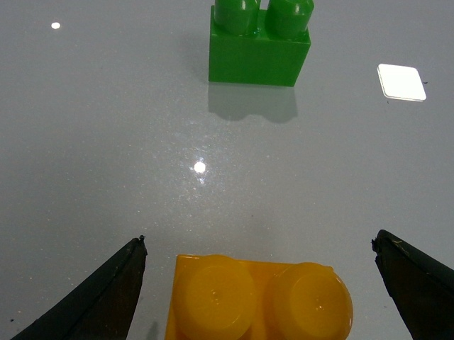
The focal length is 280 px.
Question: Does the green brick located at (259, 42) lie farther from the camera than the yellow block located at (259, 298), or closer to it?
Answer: Farther

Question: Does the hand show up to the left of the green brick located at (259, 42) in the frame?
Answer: Yep

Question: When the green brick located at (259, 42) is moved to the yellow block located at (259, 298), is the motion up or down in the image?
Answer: Down

